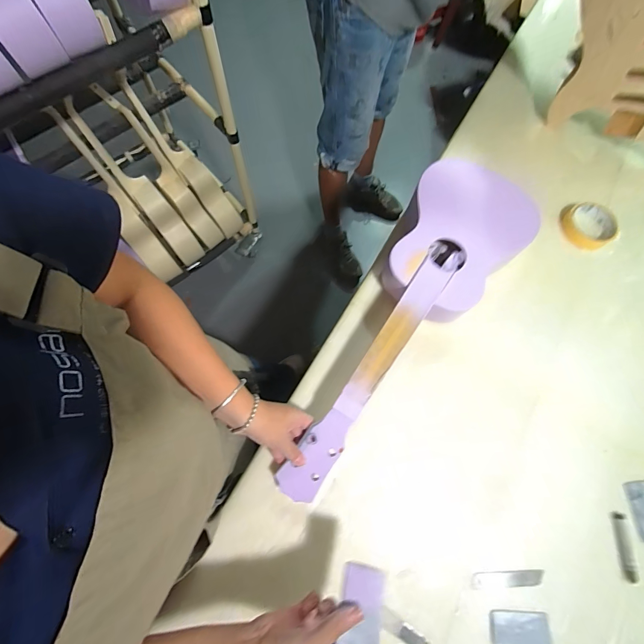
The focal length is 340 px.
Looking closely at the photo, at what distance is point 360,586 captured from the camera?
1.135 feet

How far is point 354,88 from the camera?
84.6 centimetres

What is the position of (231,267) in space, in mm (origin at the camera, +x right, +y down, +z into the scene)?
(-381, -229, 1418)

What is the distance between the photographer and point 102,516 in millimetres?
175

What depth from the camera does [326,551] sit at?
447mm

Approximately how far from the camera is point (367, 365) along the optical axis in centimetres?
46.3

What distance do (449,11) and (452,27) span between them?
76mm

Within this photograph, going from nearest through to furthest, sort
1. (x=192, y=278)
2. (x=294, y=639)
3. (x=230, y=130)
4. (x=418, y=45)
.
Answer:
(x=294, y=639) < (x=230, y=130) < (x=192, y=278) < (x=418, y=45)

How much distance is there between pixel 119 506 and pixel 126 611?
0.059 m

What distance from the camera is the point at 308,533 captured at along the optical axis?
0.462 m

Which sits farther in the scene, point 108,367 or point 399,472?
point 399,472

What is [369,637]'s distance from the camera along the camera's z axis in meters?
0.328

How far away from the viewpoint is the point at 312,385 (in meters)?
0.526

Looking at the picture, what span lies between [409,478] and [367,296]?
296 millimetres

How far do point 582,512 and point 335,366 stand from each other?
417 mm

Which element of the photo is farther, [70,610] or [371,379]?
[371,379]

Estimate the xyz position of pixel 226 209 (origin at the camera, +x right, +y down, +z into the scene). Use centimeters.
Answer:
(-31.9, -37.8, 113.5)

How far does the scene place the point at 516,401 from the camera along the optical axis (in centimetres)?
52.8

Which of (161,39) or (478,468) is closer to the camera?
(478,468)

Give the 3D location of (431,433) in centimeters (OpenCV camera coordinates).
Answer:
(17.3, 17.6, 53.5)

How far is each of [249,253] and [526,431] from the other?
1.157 meters

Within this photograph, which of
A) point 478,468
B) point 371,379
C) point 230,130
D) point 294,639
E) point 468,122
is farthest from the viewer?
point 230,130

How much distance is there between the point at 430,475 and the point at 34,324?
52.1 cm
